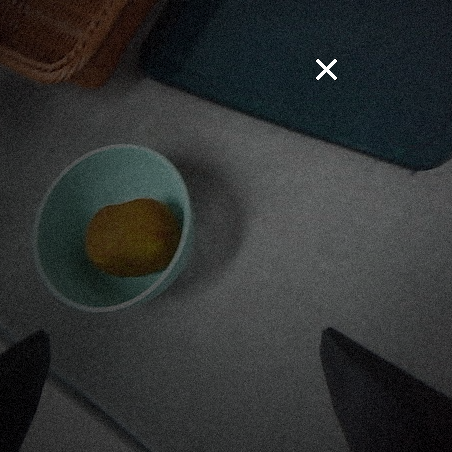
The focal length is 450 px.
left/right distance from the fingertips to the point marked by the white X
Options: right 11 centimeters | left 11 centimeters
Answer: right 11 centimeters
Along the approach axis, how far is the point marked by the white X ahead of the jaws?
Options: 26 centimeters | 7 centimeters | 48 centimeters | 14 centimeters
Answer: 26 centimeters
